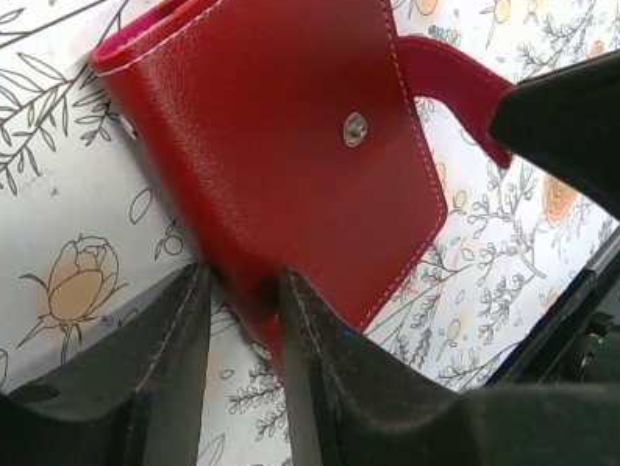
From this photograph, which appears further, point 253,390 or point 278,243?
point 253,390

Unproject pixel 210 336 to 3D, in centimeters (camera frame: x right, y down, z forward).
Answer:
(-2.5, 2.6, 15.3)

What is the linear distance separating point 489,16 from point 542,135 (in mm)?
97

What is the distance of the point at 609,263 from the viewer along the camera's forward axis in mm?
373

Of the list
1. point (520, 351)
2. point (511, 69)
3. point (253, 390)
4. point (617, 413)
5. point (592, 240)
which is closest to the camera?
point (617, 413)

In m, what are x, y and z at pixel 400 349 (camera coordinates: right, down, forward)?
(0.032, 0.042, 0.228)

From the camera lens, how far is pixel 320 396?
8.0 cm

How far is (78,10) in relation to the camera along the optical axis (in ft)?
0.371

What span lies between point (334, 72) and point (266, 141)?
2.6 centimetres

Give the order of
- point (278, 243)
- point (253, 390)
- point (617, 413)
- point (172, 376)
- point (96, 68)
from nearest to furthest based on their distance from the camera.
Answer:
point (617, 413)
point (172, 376)
point (96, 68)
point (278, 243)
point (253, 390)

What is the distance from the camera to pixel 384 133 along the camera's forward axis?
6.58 inches

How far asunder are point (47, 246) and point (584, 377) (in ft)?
1.000

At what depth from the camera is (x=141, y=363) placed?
0.280ft

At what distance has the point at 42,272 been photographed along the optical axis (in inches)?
4.75

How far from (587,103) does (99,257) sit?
108mm

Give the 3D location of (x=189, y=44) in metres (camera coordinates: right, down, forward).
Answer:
(-0.024, -0.037, 0.118)

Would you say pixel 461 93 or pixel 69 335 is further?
pixel 461 93

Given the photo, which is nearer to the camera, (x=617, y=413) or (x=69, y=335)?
(x=617, y=413)

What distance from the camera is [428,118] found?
8.17 inches

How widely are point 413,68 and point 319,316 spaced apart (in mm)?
88

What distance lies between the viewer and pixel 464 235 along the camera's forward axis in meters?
0.242

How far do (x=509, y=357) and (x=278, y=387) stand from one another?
16.3cm

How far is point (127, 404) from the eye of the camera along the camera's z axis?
0.220 feet
